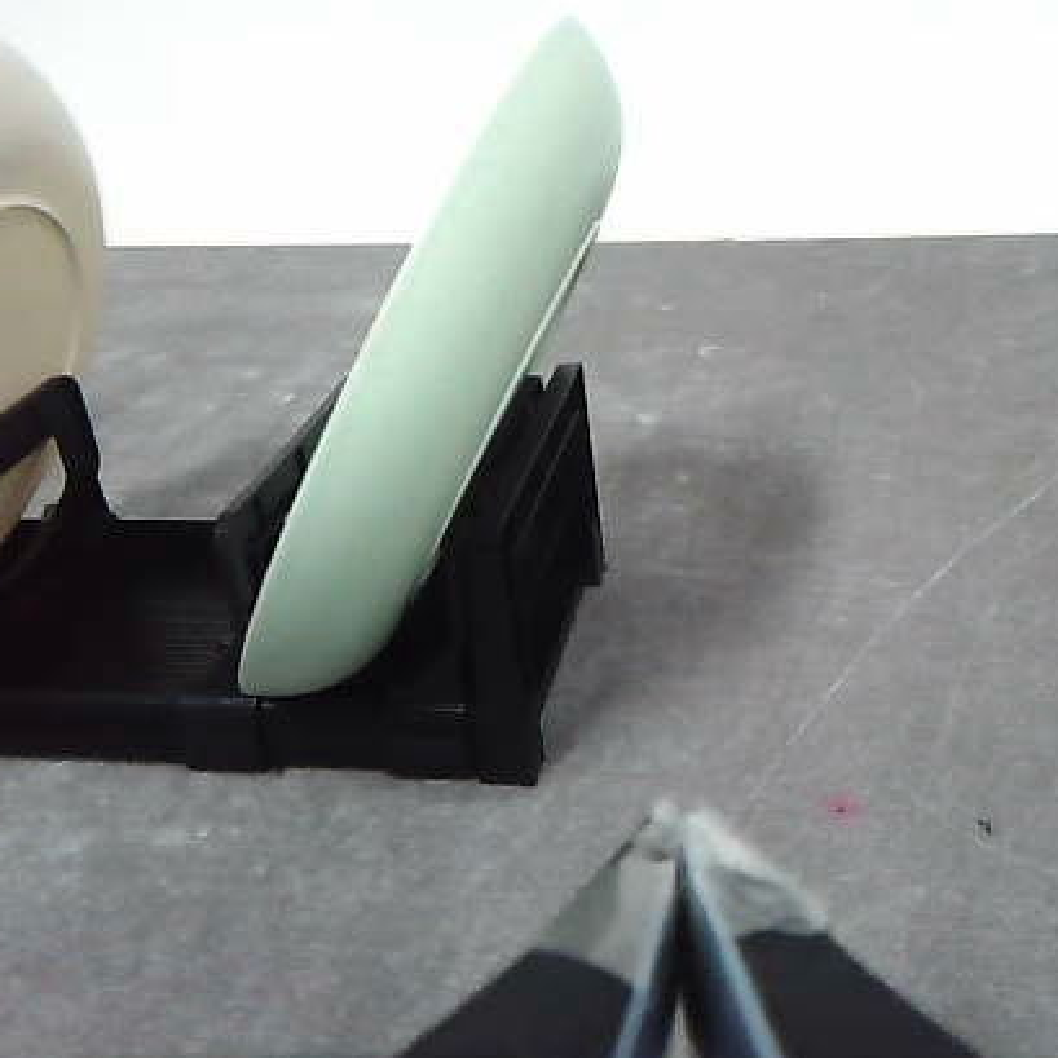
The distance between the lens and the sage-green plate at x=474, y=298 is 24cm.
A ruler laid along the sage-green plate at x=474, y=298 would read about 17cm.
